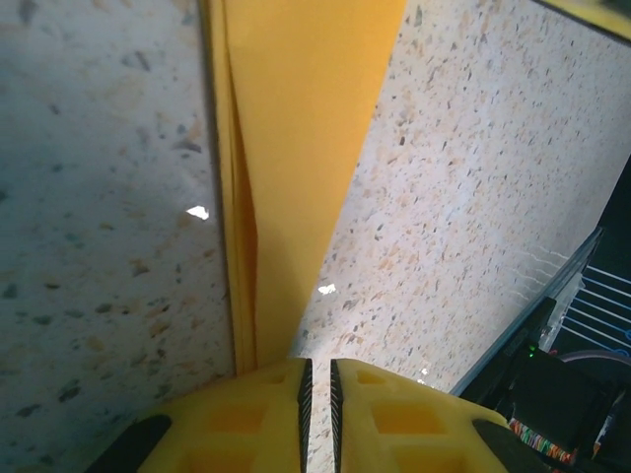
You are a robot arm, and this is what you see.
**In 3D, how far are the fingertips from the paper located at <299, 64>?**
It measures 70 millimeters.

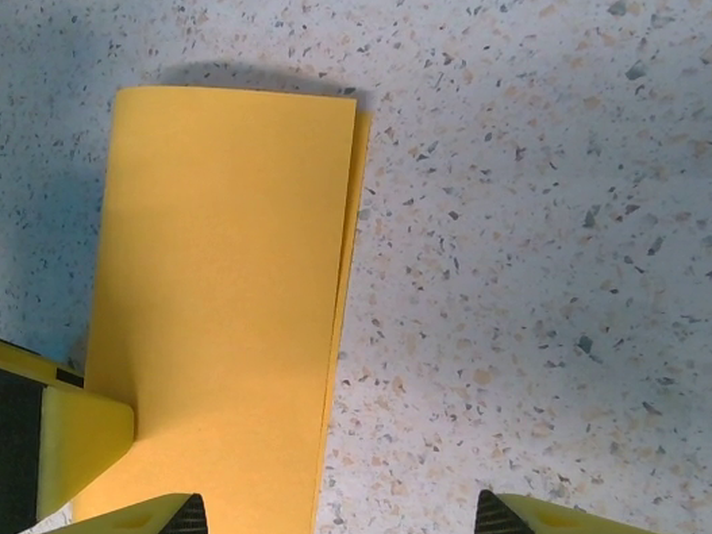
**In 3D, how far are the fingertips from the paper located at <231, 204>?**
It measures 111 millimeters.

